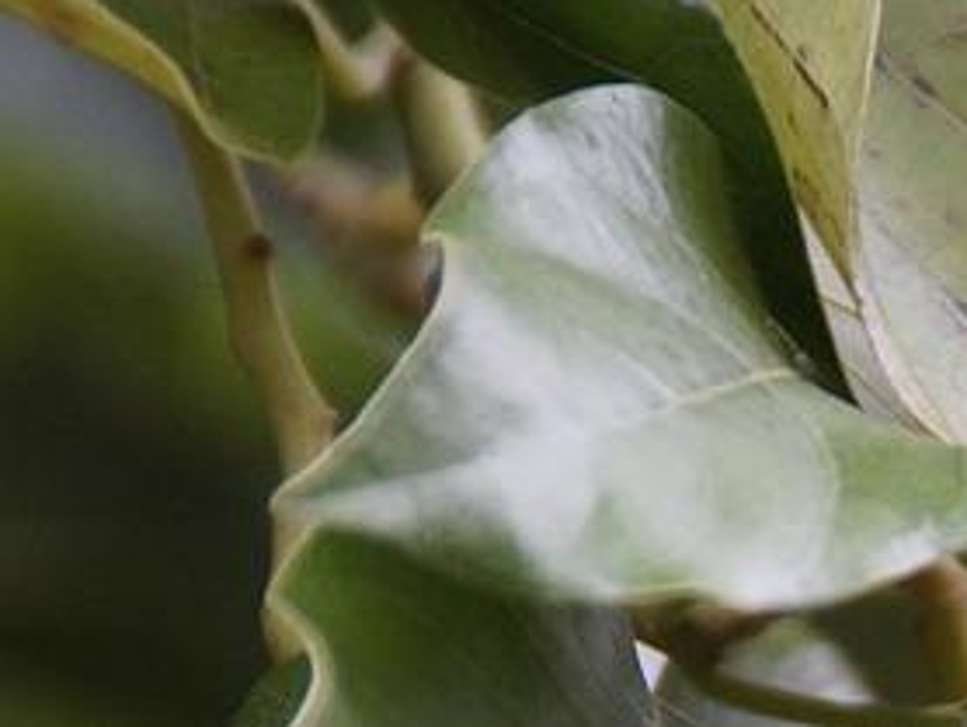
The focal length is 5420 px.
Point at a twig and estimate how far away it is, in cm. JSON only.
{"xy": [259, 325], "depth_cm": 63.8}
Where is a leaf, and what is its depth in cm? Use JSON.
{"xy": [648, 401], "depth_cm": 49.5}
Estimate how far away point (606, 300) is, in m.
0.505
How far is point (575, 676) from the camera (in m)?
0.525
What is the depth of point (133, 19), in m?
0.626
